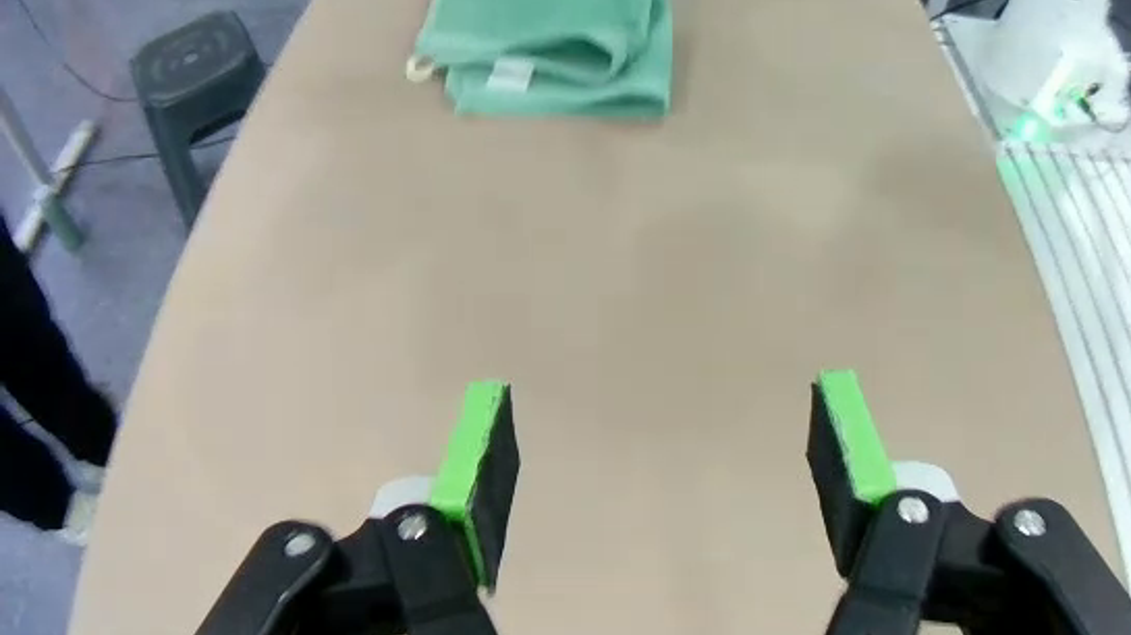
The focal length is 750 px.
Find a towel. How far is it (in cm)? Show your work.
Pixel: (542, 28)
Edges: (426, 18), (671, 18)
Apparent span = 671 − 426 = 245 px
Real span ≈ 19.6 cm
Depth = focal length × real span / apparent span = 750 × 19.6 / 245 = 60.0 cm
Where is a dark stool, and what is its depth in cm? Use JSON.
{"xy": [200, 71], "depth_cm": 127.8}
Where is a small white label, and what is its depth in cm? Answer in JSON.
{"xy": [513, 71], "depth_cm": 57.0}
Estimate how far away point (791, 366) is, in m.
0.43
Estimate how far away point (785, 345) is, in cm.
44.2
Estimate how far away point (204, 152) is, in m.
1.57
